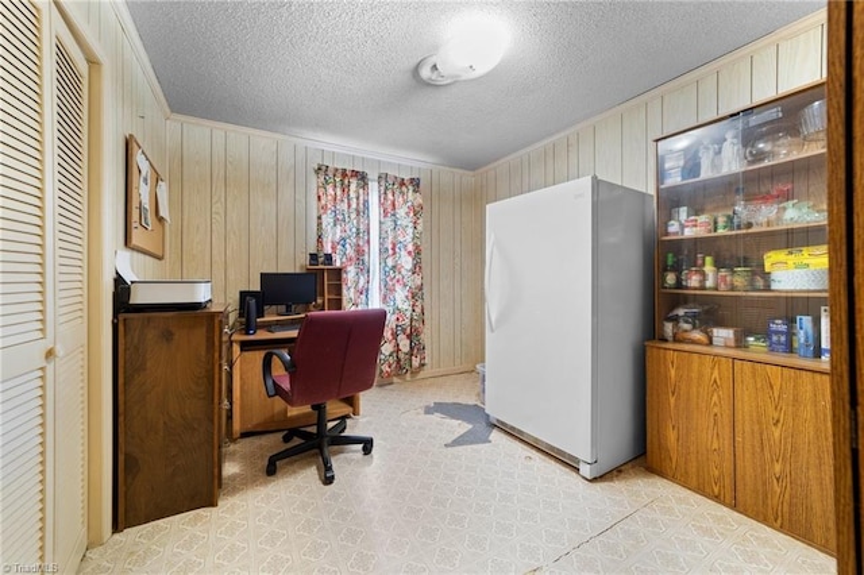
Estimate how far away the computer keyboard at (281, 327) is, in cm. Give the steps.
Endpoints: (267, 329), (300, 325)
Real size ≈ 26.7 cm
Apparent size = √((300 - 267)² + (329 - 325)²) = 33 px
Focal length ≈ 360 px
Depth = focal length × real size / apparent size = 360 × 26.7 / 33 = 291.3 cm
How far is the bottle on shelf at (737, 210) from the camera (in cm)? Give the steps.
Endpoints: (740, 185), (736, 230)
Real size ≈ 23.9 cm
Apparent size = √((740 - 736)² + (230 - 185)²) = 45 px
Depth = focal length × real size / apparent size = 360 × 23.9 / 45 = 191.2 cm
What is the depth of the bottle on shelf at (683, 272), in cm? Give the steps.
Endpoints: (683, 252), (683, 288)
Real size ≈ 22.0 cm
Apparent size = 288 - 252 = 36 px
Depth = focal length × real size / apparent size = 360 × 22.0 / 36 = 220.0 cm
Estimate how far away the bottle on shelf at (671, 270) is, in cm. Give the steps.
Endpoints: (670, 251), (670, 288)
Real size ≈ 22.3 cm
Apparent size = 288 - 251 = 37 px
Depth = focal length × real size / apparent size = 360 × 22.3 / 37 = 217.0 cm
